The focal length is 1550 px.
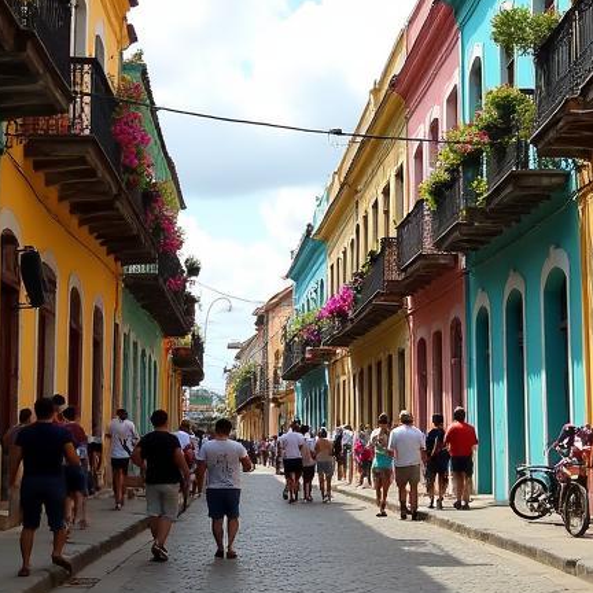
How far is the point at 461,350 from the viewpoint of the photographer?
91.8ft

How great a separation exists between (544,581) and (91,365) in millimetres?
15338

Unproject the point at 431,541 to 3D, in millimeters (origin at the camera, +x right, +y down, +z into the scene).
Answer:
(1561, 2820, 17913)

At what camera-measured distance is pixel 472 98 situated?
86.8ft

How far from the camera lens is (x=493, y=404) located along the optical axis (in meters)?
25.1

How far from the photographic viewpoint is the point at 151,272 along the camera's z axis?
1305 inches

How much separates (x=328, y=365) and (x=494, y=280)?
28.5m

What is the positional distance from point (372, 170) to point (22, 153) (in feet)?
75.6

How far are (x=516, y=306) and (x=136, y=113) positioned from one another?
24.6 ft

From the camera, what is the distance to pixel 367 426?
139 feet

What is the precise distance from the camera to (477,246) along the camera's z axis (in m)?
24.6

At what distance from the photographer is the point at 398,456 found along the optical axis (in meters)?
22.0

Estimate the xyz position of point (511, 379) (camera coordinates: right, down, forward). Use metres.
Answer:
(3.32, 1.28, 23.87)

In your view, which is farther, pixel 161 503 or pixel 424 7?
pixel 424 7

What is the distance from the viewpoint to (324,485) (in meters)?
30.4

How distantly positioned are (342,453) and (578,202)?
22461 mm

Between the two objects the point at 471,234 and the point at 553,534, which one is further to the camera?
the point at 471,234

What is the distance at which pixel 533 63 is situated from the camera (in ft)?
65.9

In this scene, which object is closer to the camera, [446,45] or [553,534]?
[553,534]

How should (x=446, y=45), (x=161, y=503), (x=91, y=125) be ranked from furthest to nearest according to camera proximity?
(x=446, y=45) > (x=91, y=125) > (x=161, y=503)

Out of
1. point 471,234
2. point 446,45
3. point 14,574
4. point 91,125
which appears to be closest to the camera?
point 14,574

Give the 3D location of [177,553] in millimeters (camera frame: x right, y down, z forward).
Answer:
(-1228, 2667, 16224)

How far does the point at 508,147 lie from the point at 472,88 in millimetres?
5906
